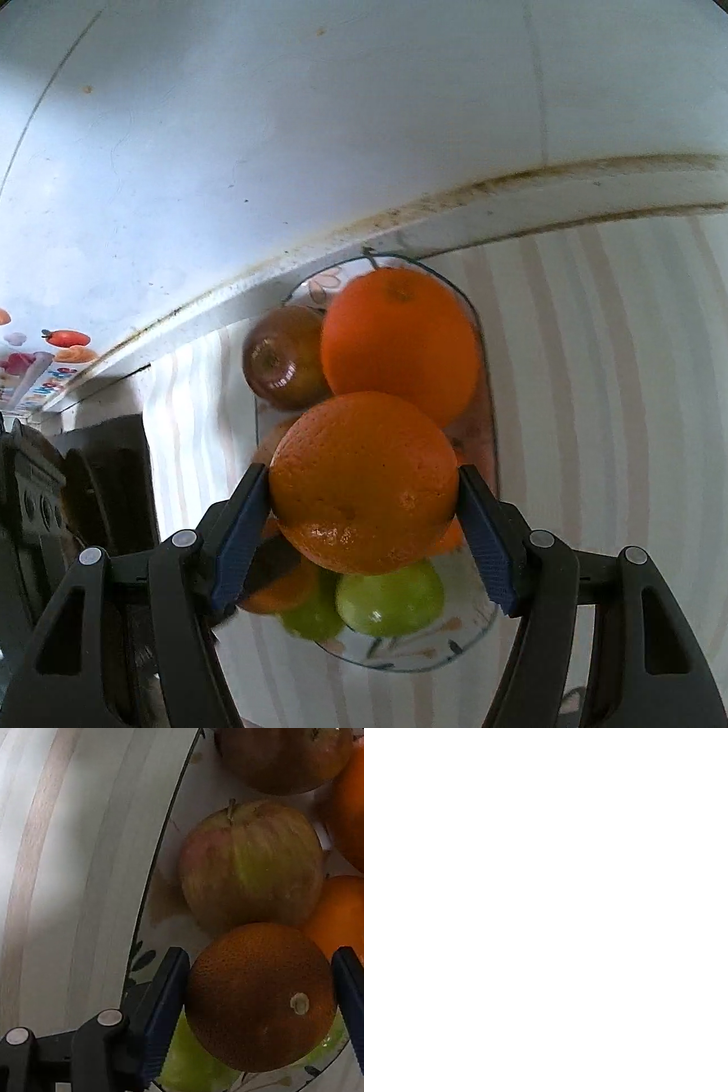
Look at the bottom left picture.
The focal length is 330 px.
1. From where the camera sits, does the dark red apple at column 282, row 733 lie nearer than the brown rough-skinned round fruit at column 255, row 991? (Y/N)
N.
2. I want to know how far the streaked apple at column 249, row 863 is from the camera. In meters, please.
About 0.118 meters.
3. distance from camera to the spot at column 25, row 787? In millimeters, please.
About 151 millimeters.
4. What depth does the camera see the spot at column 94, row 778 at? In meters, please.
About 0.159 meters.
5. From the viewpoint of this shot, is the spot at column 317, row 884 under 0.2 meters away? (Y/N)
Y.
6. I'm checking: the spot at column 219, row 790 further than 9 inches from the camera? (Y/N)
N.
